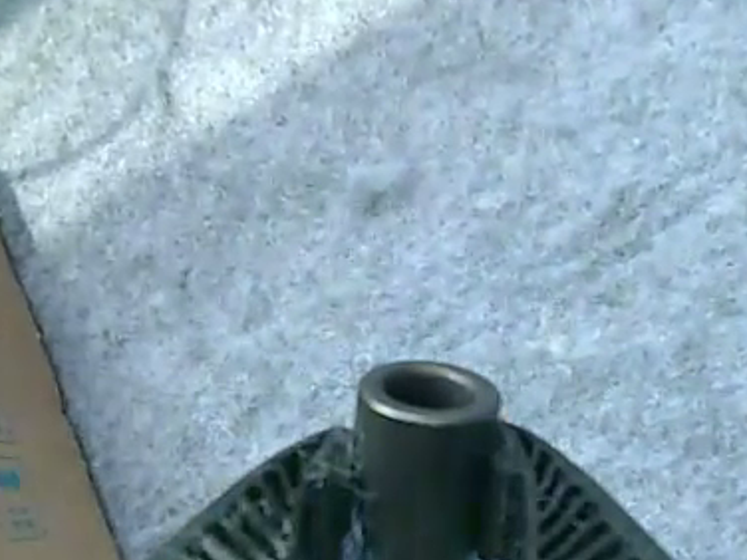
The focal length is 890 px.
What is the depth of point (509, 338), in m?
0.19
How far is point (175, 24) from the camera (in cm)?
22.8
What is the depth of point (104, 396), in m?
0.21
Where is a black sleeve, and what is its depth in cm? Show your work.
Pixel: (414, 529)
Edges: (355, 500), (489, 519)
Size in pixels = √((489 − 355)² + (519 − 500)²) = 135 px
Actual size ≈ 1.7 cm
Depth = focal length × actual size / size in pixels = 890 × 1.7 / 135 = 11.2 cm
